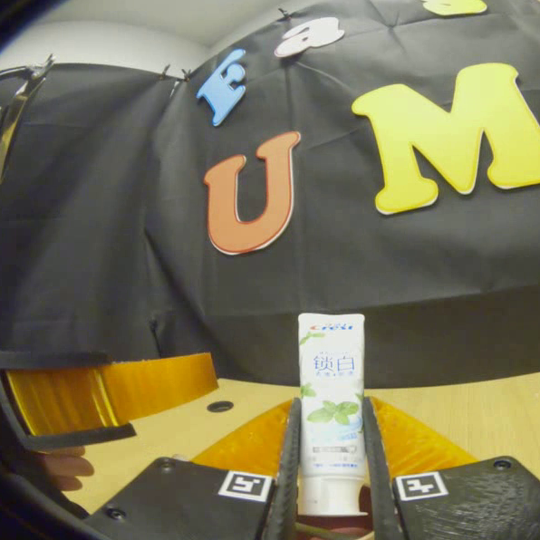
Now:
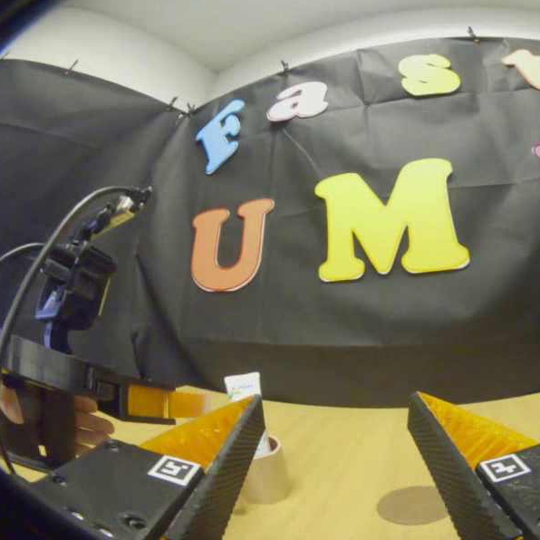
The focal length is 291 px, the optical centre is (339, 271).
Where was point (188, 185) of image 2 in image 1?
[194, 142]
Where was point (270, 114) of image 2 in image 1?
[278, 52]
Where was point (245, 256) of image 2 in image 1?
[273, 203]
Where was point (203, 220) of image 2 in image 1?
[216, 173]
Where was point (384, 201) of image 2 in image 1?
[446, 108]
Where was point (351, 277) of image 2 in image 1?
[423, 204]
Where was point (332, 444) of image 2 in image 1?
hidden
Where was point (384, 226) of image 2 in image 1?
[454, 134]
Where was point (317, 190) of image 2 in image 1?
[355, 108]
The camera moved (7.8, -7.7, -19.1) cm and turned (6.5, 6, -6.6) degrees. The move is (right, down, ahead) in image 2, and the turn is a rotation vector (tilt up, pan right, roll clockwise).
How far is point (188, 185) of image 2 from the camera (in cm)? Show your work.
In image 1: (194, 142)
Lens distortion: too large to triangulate
Estimated depth ≈ 103.2 cm
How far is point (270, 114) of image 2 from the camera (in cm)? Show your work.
In image 1: (278, 52)
Lens distortion: too large to triangulate
Estimated depth ≈ 94.1 cm
